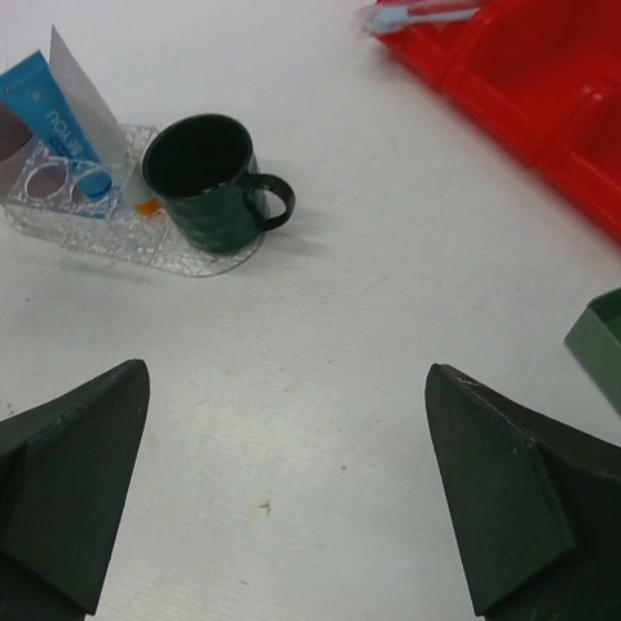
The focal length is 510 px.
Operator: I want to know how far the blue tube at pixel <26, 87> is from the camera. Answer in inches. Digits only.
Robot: 14.8
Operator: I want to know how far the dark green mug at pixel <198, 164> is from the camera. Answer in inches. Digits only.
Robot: 17.6
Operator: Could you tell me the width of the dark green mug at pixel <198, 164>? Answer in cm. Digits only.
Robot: 11.3
